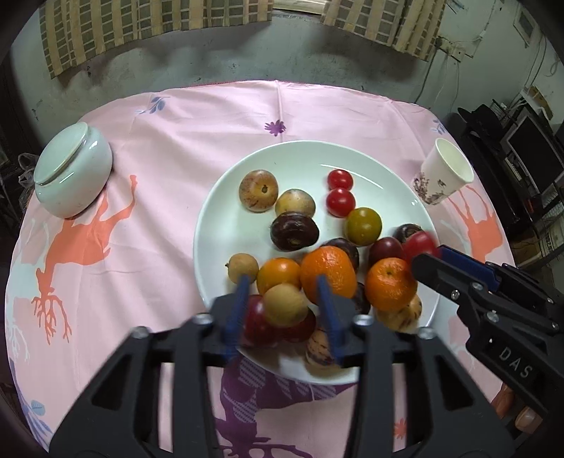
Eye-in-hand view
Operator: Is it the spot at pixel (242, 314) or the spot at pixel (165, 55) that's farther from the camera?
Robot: The spot at pixel (165, 55)
